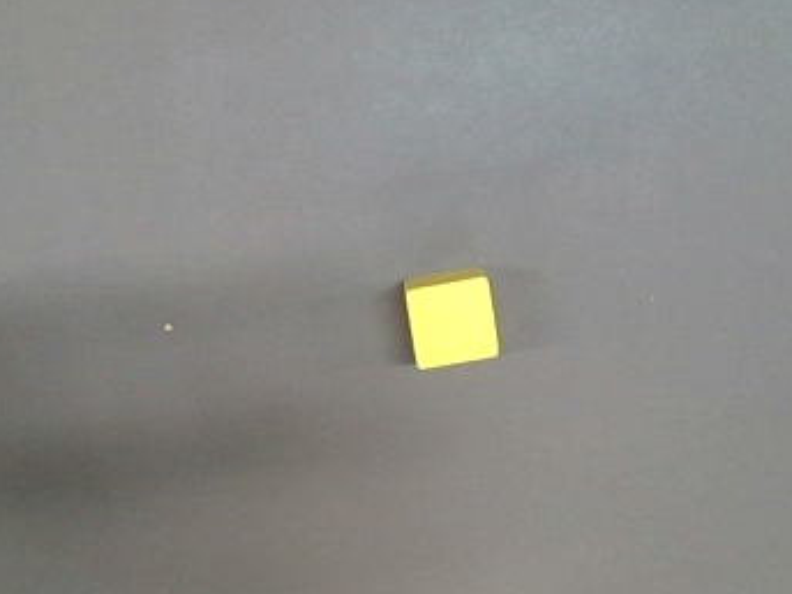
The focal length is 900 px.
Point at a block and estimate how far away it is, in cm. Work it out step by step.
Position in the image: (451, 324)
Endpoints: (407, 327), (496, 310)
Apparent size = √((496 − 407)² + (327 − 310)²) = 91 px
Physical size ≈ 5.3 cm
Depth = focal length × physical size / apparent size = 900 × 5.3 / 91 = 52.4 cm
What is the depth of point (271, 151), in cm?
56.1
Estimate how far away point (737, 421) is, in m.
0.586
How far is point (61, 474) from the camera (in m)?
0.609
